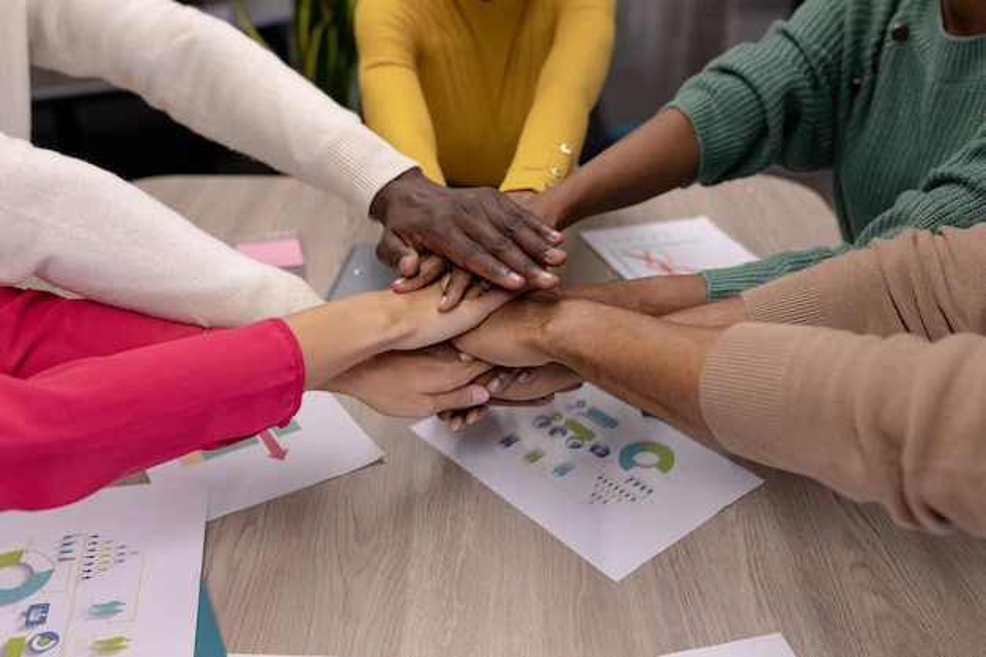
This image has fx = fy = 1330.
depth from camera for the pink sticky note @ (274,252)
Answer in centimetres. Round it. Around 146 cm.
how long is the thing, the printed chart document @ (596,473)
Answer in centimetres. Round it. Roughly 28 cm at its longest.
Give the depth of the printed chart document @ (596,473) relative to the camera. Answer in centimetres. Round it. Estimated at 114 cm.
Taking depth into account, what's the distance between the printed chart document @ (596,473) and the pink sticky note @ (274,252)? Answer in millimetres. 501 mm
